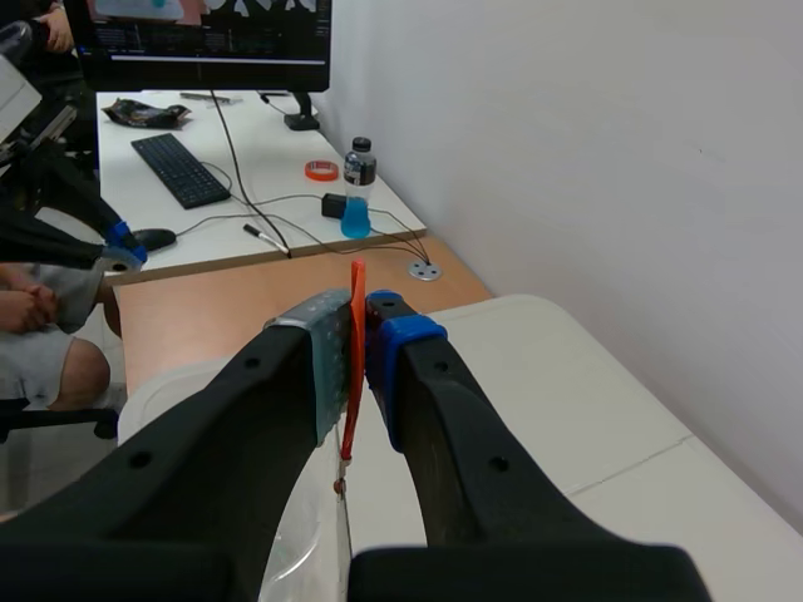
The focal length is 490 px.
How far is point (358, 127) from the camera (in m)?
1.479
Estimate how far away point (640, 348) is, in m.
0.733
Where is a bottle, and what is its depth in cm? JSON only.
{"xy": [360, 163], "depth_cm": 101.9}
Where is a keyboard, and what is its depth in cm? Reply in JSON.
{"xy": [191, 182], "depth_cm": 119.1}
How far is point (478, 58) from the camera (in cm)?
92.5
